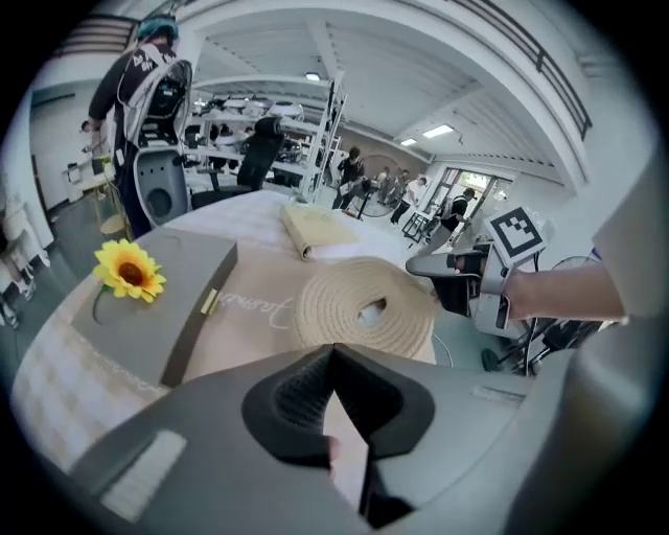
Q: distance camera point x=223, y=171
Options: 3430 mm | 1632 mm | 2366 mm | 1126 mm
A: 1126 mm
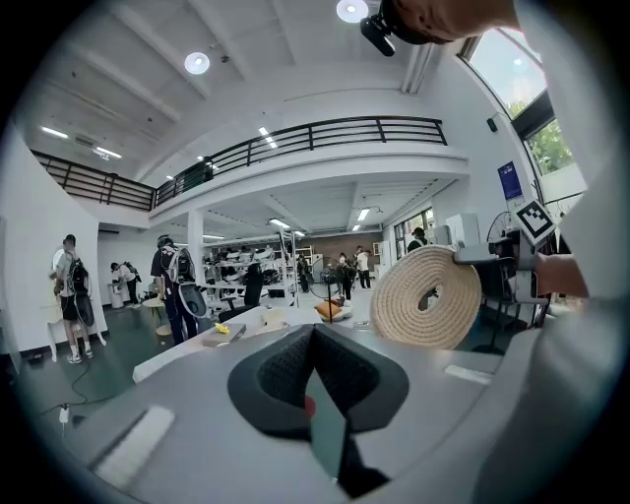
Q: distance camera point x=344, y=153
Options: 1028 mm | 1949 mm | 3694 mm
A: 1949 mm
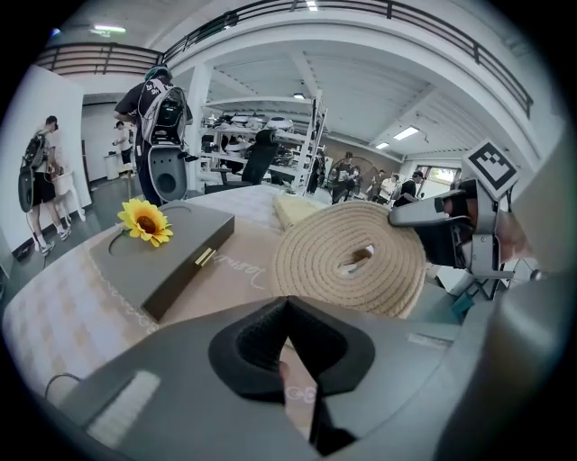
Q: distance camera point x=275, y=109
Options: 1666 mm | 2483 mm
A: 1666 mm
